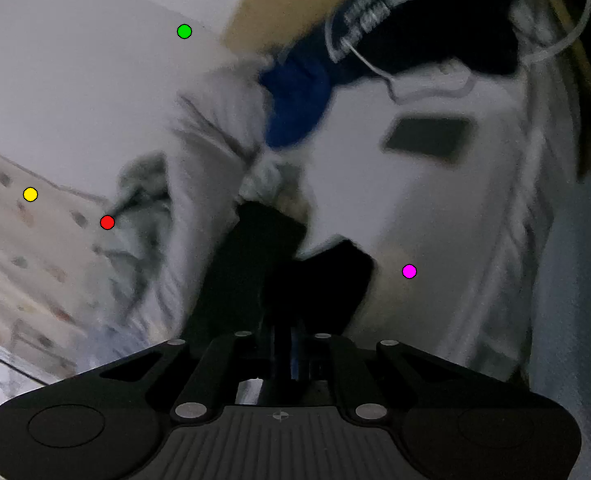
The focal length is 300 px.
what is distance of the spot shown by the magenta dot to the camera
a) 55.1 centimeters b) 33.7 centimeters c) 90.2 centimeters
b) 33.7 centimeters
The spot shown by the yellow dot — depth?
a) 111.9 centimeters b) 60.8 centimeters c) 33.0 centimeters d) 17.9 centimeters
a) 111.9 centimeters
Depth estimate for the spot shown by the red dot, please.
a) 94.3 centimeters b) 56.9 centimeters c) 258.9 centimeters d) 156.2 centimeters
a) 94.3 centimeters
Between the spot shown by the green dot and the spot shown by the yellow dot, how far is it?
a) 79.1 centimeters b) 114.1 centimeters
b) 114.1 centimeters
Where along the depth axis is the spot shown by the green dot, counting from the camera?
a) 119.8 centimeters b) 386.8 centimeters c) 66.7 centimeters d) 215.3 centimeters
a) 119.8 centimeters
